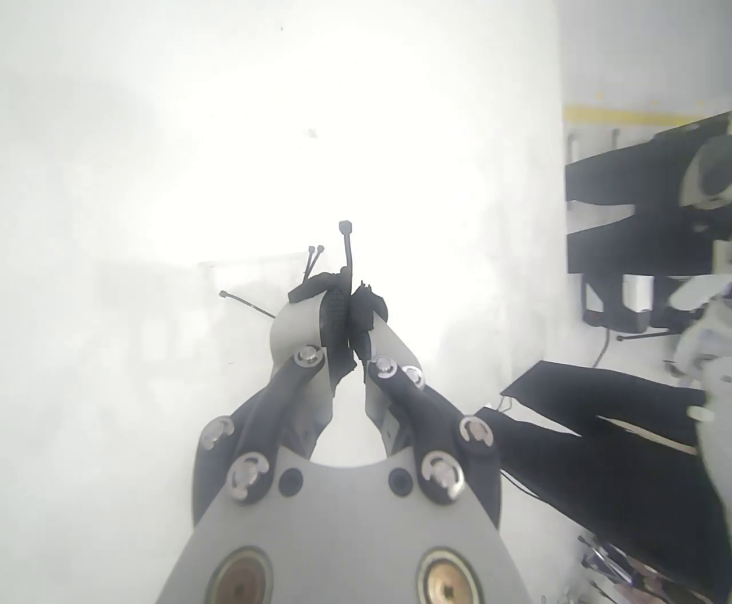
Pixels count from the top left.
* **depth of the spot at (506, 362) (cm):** 43.9
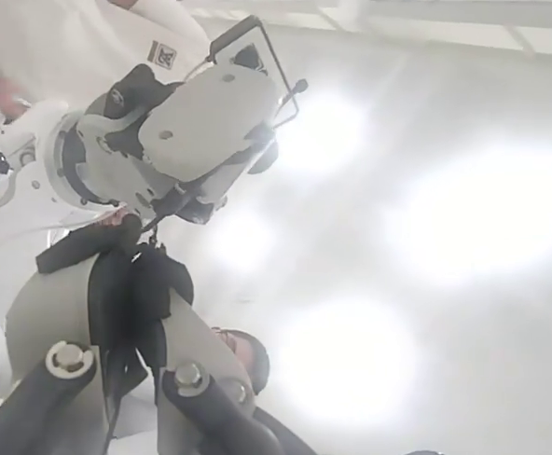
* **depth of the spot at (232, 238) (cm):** 486.3
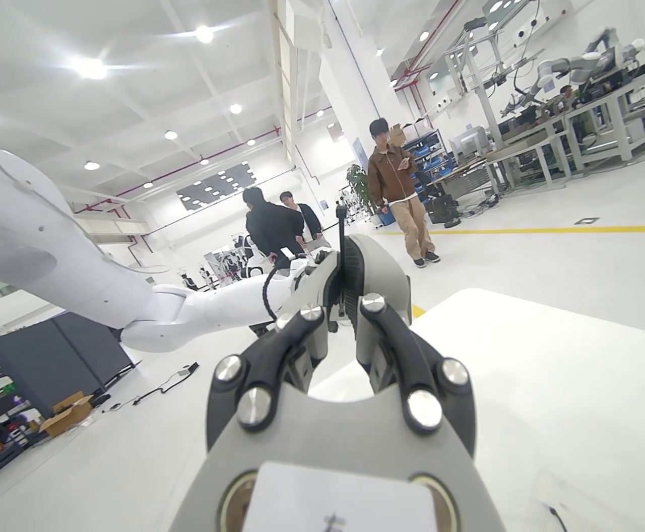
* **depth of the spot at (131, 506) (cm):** 139.0
